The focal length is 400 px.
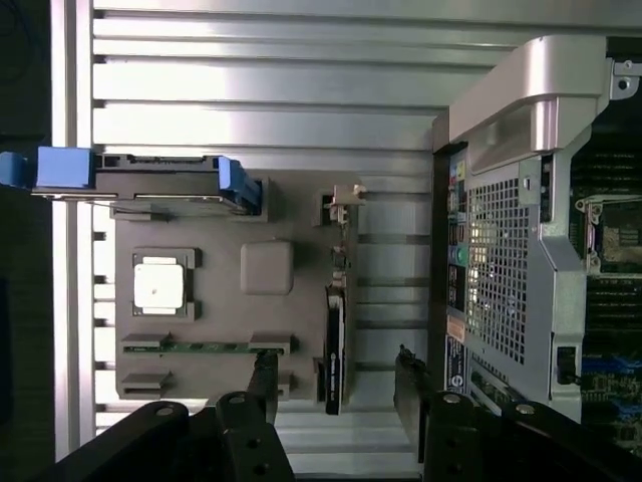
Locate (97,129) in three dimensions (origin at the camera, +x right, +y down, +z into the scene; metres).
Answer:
(-0.203, -0.107, 0.358)

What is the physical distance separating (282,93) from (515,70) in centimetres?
20.8

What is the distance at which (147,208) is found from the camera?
26.6 cm

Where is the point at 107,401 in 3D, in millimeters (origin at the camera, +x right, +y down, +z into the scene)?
(-198, 145, 365)

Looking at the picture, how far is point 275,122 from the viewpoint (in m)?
0.361

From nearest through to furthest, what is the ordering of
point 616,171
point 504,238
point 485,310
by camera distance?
point 504,238 < point 485,310 < point 616,171

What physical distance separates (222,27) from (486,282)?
31.6 cm

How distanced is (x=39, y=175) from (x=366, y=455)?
1.138 ft

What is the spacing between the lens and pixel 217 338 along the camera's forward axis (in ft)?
1.177

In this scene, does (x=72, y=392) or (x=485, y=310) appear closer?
(x=485, y=310)

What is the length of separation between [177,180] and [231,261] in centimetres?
15.7

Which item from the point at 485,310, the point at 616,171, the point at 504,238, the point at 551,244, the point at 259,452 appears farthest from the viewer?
the point at 616,171

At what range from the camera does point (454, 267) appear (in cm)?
33.5

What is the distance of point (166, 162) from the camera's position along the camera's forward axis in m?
0.207

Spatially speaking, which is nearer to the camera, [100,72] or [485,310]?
[485,310]

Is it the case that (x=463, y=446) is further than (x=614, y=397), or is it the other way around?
(x=614, y=397)

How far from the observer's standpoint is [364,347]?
1.213ft

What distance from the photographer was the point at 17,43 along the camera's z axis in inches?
48.20

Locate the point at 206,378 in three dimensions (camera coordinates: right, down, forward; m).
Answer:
(-0.104, 0.120, 0.358)

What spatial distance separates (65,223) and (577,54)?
0.403 m

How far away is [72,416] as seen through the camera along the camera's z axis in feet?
1.195

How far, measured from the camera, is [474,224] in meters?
0.298

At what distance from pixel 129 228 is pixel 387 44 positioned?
0.288 m
